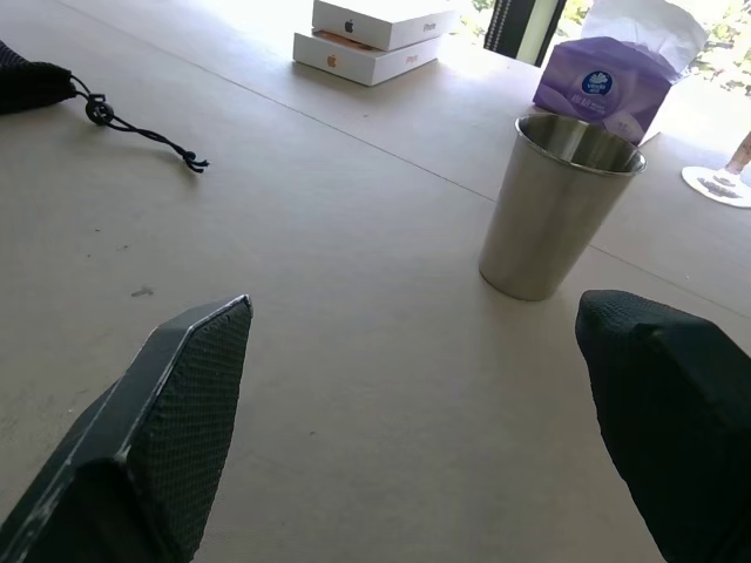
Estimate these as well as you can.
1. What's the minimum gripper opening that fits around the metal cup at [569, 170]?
5.1 cm wide.
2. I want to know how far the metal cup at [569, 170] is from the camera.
About 20.0 cm from the camera.
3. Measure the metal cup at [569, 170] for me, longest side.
It comes to about 9.6 cm.
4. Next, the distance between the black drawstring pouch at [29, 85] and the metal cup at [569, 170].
Roughly 31.9 cm.
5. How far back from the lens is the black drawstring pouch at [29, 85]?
Close to 28.8 cm.
